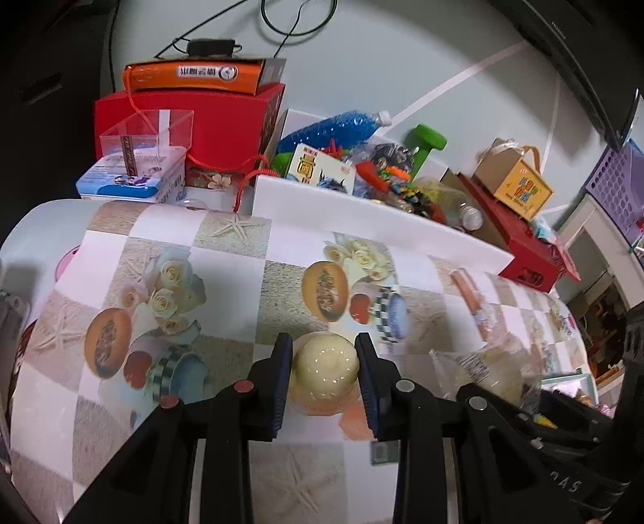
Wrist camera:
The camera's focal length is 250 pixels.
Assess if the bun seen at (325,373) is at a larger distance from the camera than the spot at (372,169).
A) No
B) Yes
A
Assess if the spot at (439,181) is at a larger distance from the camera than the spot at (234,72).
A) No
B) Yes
B
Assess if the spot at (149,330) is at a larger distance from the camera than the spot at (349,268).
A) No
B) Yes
A
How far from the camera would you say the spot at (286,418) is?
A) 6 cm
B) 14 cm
B
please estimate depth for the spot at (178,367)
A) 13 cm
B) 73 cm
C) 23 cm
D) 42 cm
A
